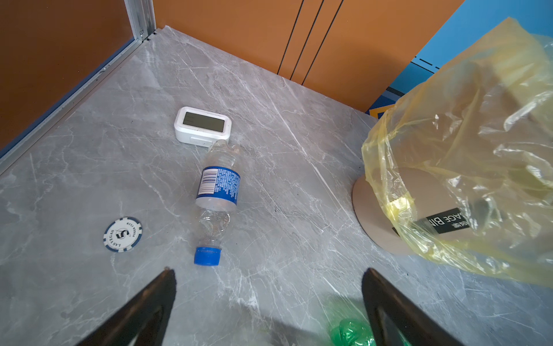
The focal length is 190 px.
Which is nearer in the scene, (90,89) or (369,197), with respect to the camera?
(369,197)

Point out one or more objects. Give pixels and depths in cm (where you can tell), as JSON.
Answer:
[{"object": "clear blue-label water bottle", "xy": [218, 185]}, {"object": "white rectangular digital timer", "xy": [202, 127], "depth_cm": 32.3}]

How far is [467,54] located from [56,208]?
0.498 m

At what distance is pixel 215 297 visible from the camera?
0.799 feet

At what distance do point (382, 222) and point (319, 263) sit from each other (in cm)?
11.8

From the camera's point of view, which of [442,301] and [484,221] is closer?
[484,221]

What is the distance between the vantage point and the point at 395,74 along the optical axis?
47.3 centimetres

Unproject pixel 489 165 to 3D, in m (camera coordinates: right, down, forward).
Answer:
(0.187, -0.004, 0.165)

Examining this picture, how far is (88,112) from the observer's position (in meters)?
0.308

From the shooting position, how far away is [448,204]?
0.712 ft

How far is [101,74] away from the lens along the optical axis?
1.298 ft

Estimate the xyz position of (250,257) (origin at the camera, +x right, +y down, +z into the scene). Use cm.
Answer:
(-2.8, 11.7, 27.8)

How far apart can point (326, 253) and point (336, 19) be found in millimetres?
438

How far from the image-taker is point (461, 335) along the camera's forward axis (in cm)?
31.7

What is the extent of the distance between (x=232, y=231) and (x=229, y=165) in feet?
0.303

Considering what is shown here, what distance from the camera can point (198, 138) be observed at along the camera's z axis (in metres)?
0.322

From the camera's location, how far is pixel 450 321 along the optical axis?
0.322 meters

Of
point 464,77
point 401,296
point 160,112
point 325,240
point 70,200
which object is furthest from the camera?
point 160,112
